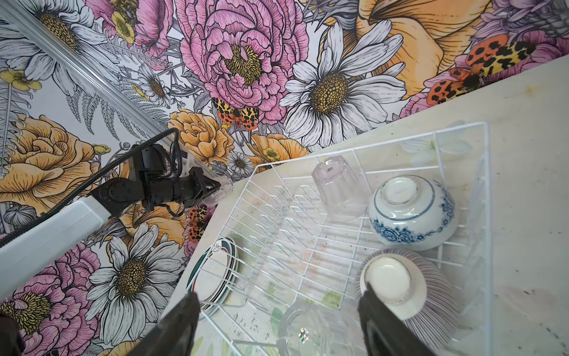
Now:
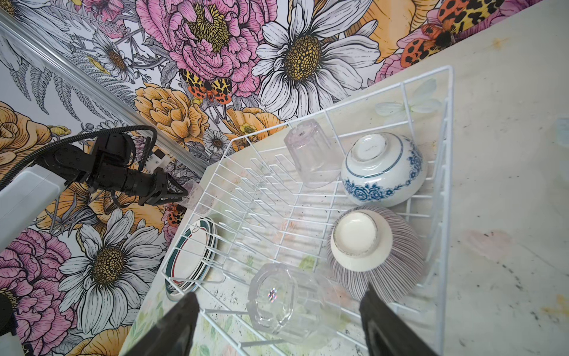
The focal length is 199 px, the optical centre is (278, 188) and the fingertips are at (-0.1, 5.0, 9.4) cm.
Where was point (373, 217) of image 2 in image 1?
[406, 265]
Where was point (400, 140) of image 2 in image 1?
[431, 185]
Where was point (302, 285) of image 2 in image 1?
[333, 329]
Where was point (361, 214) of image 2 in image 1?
[393, 260]
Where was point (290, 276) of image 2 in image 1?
[322, 318]
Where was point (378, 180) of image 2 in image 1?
[409, 224]
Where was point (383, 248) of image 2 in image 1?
[417, 299]
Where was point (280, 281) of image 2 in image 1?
[312, 323]
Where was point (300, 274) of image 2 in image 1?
[329, 314]
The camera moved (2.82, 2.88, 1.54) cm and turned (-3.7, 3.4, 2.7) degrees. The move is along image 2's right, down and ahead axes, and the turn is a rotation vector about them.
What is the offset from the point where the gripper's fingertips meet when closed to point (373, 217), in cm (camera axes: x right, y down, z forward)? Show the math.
Match in image 1: (406, 265)
Lens distortion: small, but non-square pixels can throw off triangulation
Estimated depth ~ 22.6 cm
Right of the camera ~ 10.8 cm
Down from the camera ~ 3.1 cm
Offset = (right, down, depth) - fingertips = (10.8, 3.1, 22.6) - (-0.1, 5.0, 9.4) = (10.9, -1.9, 13.2) cm
Would the fingertips close on that exact spot? no
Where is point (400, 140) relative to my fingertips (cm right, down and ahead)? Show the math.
Match in image 1: (431, 185)
Lens distortion: small, but non-square pixels can throw off triangulation
Estimated depth ~ 26.4 cm
Right of the camera ~ 16.2 cm
Down from the camera ~ -6.0 cm
Offset = (right, down, depth) - fingertips = (16.2, -6.0, 26.4) - (-0.1, 5.0, 9.4) = (16.3, -11.0, 17.0) cm
Would the fingertips close on that exact spot? no
